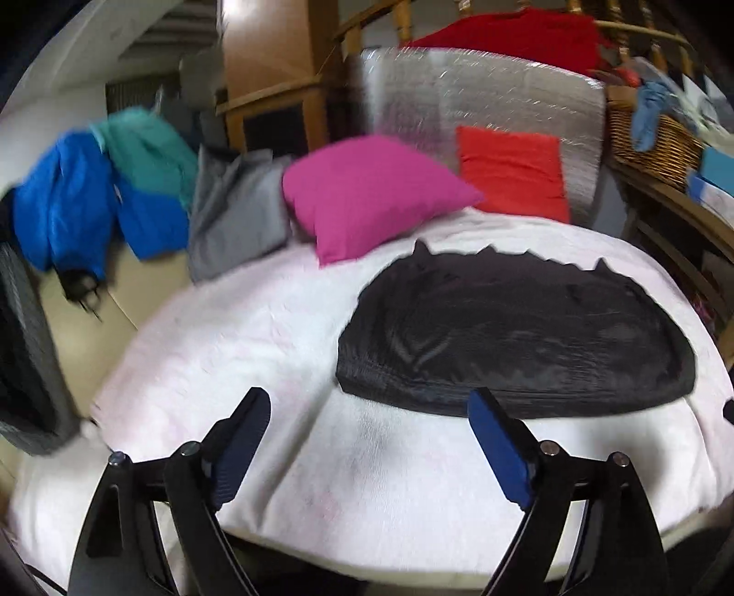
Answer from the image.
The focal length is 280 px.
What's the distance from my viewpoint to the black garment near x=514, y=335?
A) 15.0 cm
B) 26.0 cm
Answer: B
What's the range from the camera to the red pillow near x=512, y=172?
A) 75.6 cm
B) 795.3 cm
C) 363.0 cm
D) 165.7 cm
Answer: A
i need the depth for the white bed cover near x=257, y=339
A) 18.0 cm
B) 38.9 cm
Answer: B
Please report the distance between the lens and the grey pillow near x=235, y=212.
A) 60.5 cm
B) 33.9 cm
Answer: A
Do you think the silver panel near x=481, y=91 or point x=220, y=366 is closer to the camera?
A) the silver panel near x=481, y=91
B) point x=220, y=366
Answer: B
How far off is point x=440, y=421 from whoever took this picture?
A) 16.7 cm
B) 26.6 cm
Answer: B
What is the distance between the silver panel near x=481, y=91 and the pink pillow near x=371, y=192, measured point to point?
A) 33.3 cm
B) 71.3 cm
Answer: B
